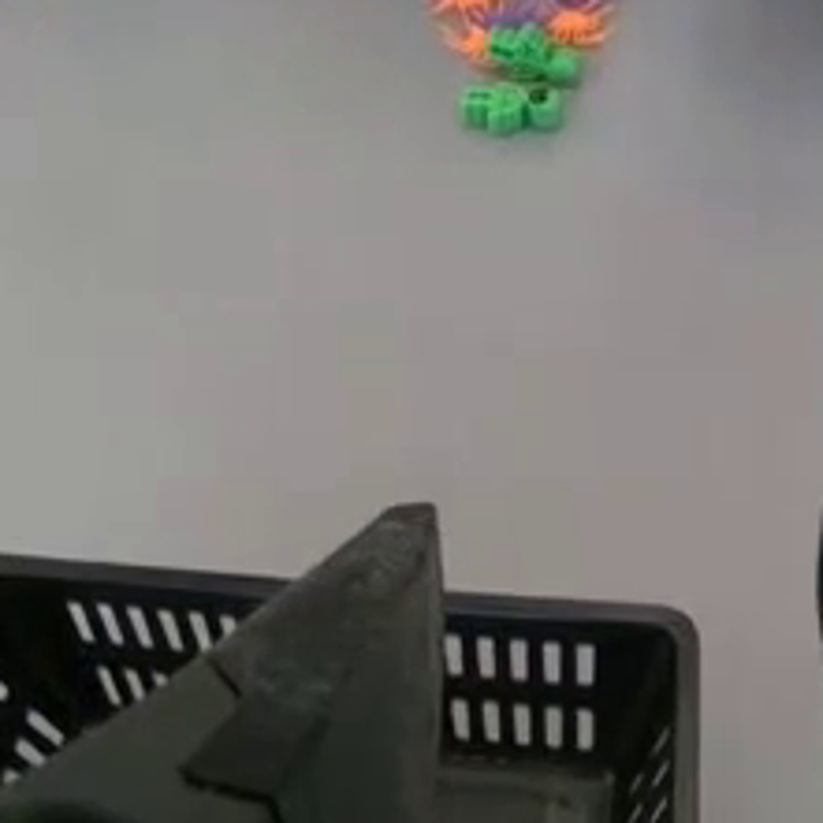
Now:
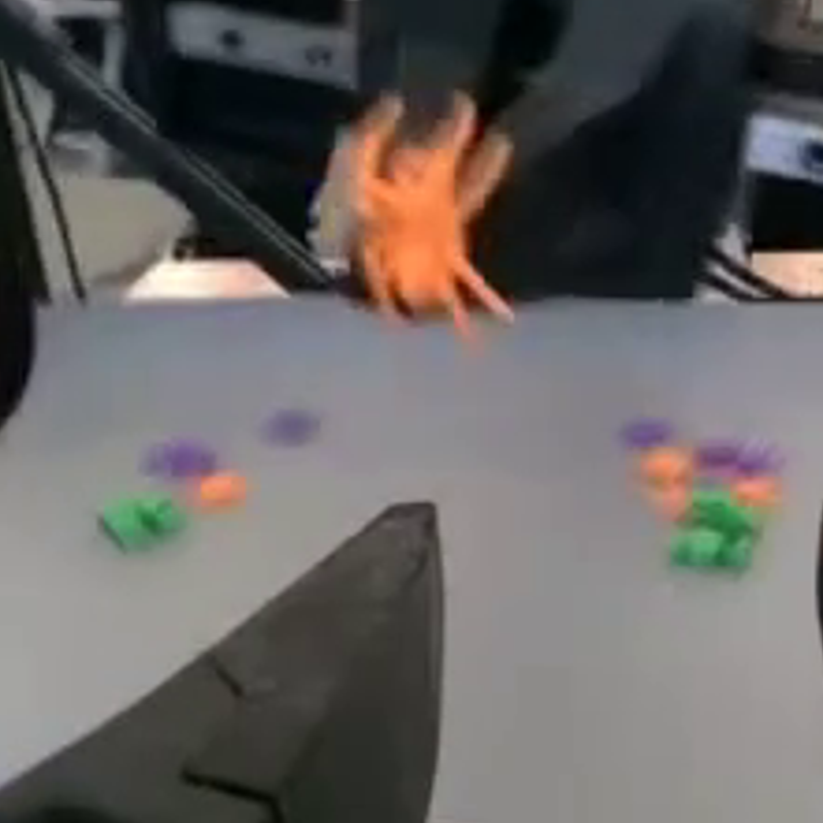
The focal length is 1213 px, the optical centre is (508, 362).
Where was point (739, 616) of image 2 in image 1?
[544, 198]
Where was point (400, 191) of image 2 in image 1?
out of view
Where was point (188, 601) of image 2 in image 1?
out of view
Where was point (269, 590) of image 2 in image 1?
out of view
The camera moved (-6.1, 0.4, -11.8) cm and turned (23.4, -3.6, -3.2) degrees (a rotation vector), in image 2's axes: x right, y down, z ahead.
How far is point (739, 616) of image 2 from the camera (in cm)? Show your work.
Match in image 1: (544, 198)
Lens distortion: small
With the camera's turn undone = (544, 198) rotated by (-23.4, 3.6, 3.2) degrees = (619, 708)
Shift in x = 619 - 739 = -120 px
Pixels from centre = 619 - 508 = 111 px
Depth = (focal length × move right - pixels from centre × move ahead) / shift = (1213 × (-6.1) - 111 × (-11.8)) / (-120) = (-7399.3 - (-1309.8)) / (-120) = -6089.5 / (-120) = 50.7 cm
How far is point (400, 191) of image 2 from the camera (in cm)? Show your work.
Match in image 1: out of view, so can't triangulate
Estimated depth ≈ 16.8 cm
